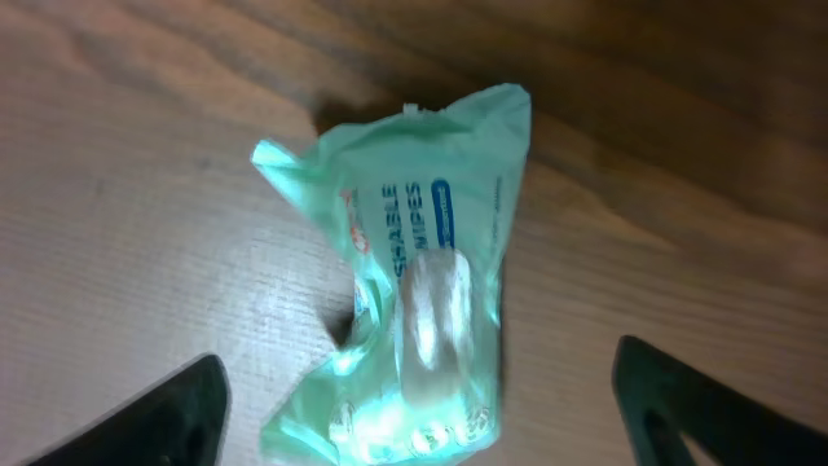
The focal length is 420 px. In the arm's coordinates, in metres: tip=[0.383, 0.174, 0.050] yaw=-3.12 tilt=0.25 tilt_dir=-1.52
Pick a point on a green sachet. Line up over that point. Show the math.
Green sachet: at (404, 183)
Spot straight below the gripper: (410, 346)
Offset right in the image ≈ -0.001 m
Offset up in the image ≈ 0.043 m
Image right, in the arm's axes = (cos(yaw), sin(yaw)) = (cos(-3.12), sin(-3.12)) = (-1.000, -0.022)
Image up, in the arm's axes = (-sin(yaw), cos(yaw)) = (0.022, -1.000)
Move = offset right × image right + offset up × image up = -0.001 × (-1.000, -0.022) + 0.043 × (0.022, -1.000) = (0.002, -0.043) m
Goal = tip + move = (0.383, 0.174) + (0.002, -0.043) = (0.385, 0.131) m
Distance to move = √(0.002² + (-0.043)²) = 0.043 m
Already lined up (within 0.02 m)? 0.043 ≥ 0.02, so no
